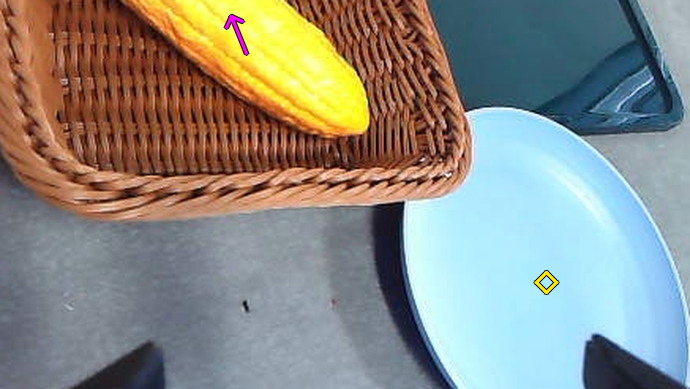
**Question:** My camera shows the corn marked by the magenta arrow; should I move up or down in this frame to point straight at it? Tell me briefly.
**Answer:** Up.

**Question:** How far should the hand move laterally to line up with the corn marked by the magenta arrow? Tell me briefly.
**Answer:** For the corn marked by the magenta arrow: 6.2 centimeters left.

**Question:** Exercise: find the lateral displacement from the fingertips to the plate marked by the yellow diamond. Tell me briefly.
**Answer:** From here, 9.7 centimeters right.

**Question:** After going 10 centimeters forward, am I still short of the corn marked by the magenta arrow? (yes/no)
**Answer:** yes

